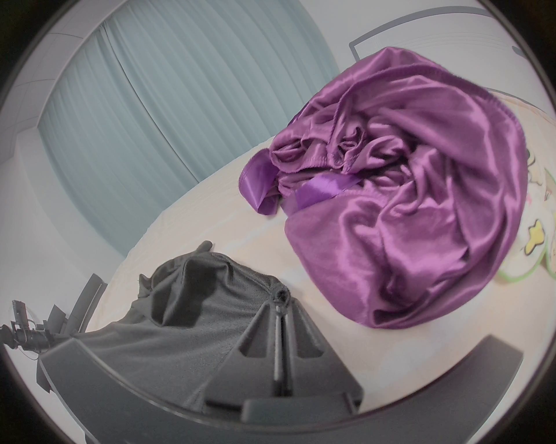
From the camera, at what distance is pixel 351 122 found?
0.307ft

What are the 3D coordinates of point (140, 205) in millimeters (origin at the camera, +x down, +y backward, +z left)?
(-177, -1257, 1480)

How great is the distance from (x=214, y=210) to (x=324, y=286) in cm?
28.2

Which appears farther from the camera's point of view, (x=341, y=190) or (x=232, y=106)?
(x=232, y=106)

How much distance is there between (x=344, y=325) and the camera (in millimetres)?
65

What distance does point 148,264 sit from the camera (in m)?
0.285

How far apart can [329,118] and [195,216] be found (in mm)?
359

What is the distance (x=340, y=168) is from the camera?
0.348 ft

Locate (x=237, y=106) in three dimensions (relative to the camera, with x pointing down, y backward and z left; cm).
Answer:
(-96.3, -103.6, 33.2)

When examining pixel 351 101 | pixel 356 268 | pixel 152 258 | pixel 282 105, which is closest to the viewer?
pixel 356 268

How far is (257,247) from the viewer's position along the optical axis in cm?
14.7

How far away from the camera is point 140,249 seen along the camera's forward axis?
1.603ft

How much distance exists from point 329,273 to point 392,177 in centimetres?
7.4

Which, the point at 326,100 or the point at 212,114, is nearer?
the point at 326,100

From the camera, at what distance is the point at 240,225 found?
0.649 ft

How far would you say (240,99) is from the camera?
1009 mm

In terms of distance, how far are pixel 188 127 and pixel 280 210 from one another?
1.389 metres

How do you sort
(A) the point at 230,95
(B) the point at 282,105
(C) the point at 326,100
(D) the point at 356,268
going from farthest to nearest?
1. (B) the point at 282,105
2. (A) the point at 230,95
3. (C) the point at 326,100
4. (D) the point at 356,268

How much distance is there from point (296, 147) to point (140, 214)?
193.4 cm

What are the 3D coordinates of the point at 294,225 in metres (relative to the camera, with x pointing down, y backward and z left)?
(0.002, -0.108, -0.012)

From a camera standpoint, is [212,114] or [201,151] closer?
[212,114]

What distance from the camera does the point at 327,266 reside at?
0.077 metres

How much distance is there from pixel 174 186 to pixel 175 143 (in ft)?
1.324
